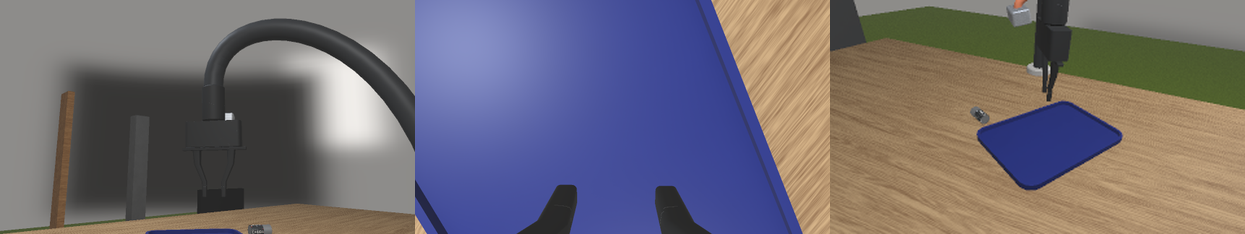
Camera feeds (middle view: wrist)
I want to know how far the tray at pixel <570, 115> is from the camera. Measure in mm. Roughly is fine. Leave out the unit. 249
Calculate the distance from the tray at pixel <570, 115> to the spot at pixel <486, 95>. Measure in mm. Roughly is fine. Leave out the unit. 51
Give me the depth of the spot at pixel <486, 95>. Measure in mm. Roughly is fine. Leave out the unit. 245
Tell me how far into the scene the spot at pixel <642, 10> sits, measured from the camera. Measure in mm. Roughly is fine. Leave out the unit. 238
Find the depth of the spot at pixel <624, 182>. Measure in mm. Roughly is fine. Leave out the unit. 258
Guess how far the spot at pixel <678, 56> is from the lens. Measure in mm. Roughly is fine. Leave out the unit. 244
